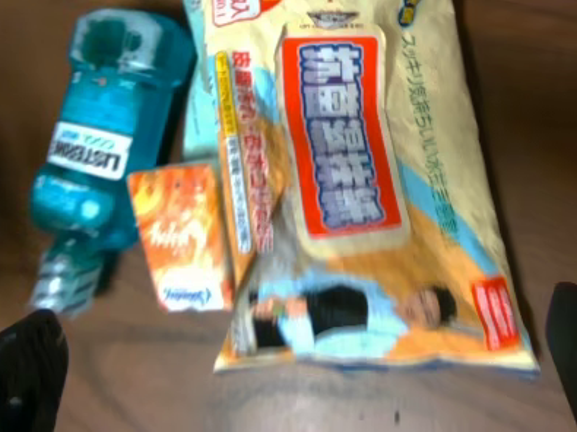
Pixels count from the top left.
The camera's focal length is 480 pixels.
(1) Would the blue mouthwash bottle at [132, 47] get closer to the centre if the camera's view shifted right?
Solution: no
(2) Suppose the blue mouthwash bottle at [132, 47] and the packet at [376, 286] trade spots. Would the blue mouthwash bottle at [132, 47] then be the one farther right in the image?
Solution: yes
